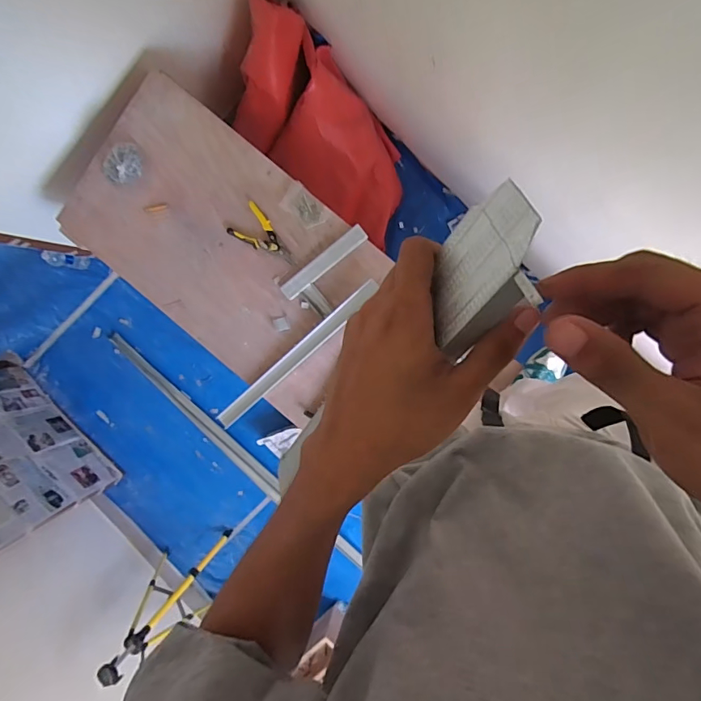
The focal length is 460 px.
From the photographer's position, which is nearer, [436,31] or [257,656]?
[257,656]

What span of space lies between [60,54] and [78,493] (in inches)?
71.14

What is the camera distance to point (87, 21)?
5.471 feet

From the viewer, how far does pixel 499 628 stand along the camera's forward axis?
0.896 feet

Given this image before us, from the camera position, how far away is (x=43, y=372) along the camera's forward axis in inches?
92.58

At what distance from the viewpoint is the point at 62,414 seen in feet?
7.722

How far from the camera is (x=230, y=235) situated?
146.0 centimetres

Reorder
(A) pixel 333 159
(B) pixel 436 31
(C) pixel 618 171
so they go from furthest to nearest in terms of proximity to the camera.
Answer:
(A) pixel 333 159 > (B) pixel 436 31 > (C) pixel 618 171

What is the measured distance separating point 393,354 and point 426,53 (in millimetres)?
1142

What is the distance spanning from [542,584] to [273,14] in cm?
175.3

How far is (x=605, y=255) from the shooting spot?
1.073 metres

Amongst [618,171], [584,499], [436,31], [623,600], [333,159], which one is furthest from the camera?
[333,159]

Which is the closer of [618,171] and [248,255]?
[618,171]

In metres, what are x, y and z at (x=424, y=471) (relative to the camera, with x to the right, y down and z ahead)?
(0.069, 0.113, 0.425)

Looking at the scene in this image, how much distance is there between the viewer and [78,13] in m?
1.639

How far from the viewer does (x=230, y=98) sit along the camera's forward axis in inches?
68.10

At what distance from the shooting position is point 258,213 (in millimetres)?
1438

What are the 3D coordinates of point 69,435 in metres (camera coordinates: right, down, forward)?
(-1.440, 0.433, 2.336)

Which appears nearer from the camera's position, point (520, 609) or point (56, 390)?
point (520, 609)

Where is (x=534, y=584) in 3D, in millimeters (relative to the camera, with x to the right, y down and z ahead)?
(123, 156, 305)

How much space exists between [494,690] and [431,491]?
18.8 centimetres

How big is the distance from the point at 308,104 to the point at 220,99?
33.4 cm

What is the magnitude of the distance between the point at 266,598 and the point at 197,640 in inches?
1.97
